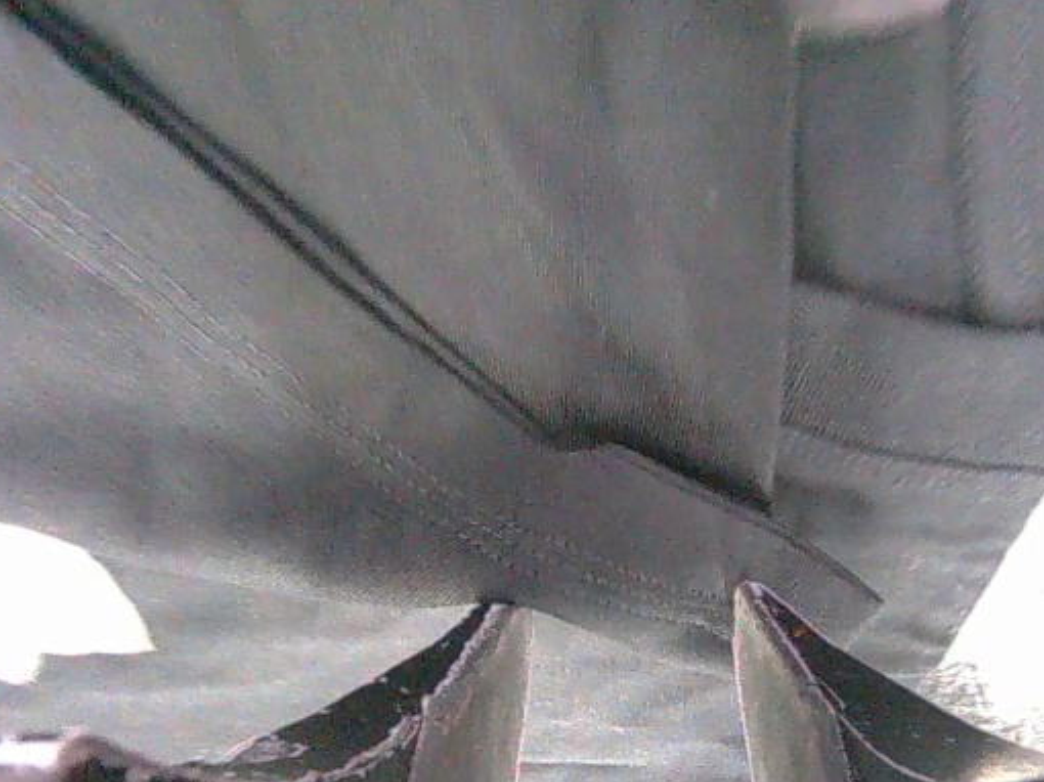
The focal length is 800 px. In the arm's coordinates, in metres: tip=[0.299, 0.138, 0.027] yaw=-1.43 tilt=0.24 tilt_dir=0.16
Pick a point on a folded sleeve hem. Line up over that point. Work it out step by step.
Folded sleeve hem: pixel (651, 520)
Where the gripper would land: (629, 577)
Error right in the picture ≈ 0.004 m
Error up in the picture ≈ 0.011 m
Picture right, in the arm's axes = (cos(yaw), sin(yaw)) = (cos(-1.43), sin(-1.43)) = (0.140, -0.990)
Picture up, in the arm's axes = (-sin(yaw), cos(yaw)) = (0.990, 0.140)
Move = error right × picture right + error up × picture up = 0.004 × (0.140, -0.990) + 0.011 × (0.990, 0.140) = (0.011, -0.002) m
Target = tip + move = (0.299, 0.138) + (0.011, -0.002) = (0.310, 0.136) m
Distance to move = √(0.011² + (-0.002)²) = 0.011 m
Lined up already (within 0.02 m)? 0.011 < 0.02, so yes
